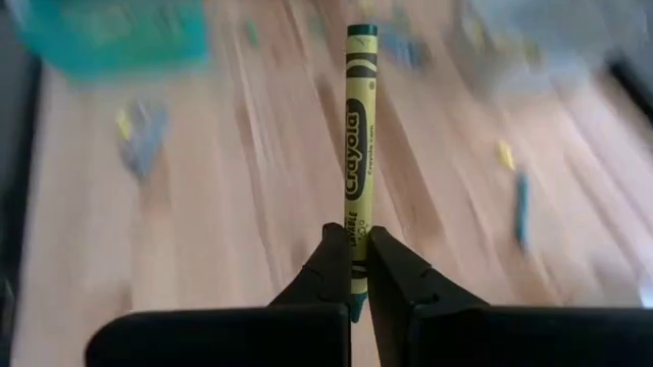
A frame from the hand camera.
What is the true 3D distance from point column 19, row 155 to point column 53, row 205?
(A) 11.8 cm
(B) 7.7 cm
B
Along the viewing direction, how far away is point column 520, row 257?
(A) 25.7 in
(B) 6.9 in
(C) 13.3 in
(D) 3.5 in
C
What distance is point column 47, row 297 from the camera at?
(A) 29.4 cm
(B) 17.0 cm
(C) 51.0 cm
A
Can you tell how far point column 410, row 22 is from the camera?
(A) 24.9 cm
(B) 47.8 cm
B
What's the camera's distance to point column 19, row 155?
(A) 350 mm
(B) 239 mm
A
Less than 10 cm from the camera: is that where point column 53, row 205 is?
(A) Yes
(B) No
B
